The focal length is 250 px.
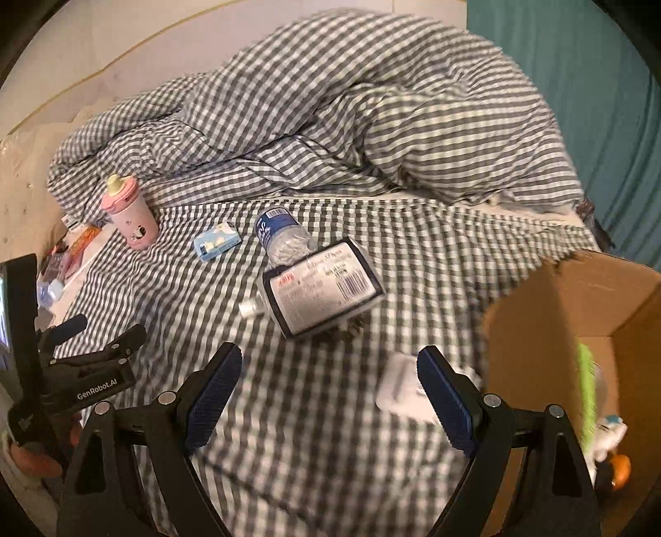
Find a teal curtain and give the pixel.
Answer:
[599,103]

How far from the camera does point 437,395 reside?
87mm

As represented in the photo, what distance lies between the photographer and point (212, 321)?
30.4 cm

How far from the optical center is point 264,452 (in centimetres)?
20.7

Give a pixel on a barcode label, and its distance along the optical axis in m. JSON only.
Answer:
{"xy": [324, 287], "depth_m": 0.275}

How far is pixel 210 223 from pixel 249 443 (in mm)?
373

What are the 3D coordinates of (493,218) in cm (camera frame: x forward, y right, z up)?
(37.0, 28.3, 10.2)

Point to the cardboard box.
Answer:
(578, 314)

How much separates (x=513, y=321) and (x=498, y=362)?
4.1 centimetres

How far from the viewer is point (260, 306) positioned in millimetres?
305

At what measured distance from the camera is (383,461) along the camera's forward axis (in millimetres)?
194

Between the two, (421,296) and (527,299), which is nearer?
(527,299)

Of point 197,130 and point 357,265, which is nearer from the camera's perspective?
point 357,265

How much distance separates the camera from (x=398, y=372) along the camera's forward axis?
9.59 inches

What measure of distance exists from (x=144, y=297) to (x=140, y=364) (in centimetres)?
10.9

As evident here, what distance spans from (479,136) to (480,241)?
0.539ft

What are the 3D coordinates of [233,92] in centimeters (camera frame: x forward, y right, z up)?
(29.9, -15.1, 28.7)

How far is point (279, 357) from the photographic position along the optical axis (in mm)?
272

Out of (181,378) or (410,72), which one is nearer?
(181,378)

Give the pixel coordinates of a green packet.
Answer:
(586, 393)

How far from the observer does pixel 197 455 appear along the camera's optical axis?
0.647ft
